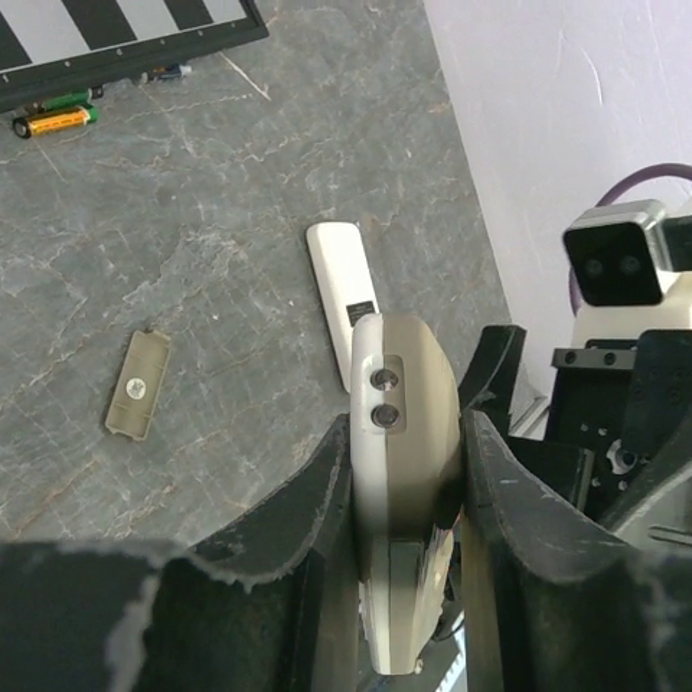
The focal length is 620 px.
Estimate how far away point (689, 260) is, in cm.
26.2
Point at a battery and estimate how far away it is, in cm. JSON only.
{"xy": [43, 123], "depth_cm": 30.3}
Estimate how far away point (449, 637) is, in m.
0.53
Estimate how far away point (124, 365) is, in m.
0.33
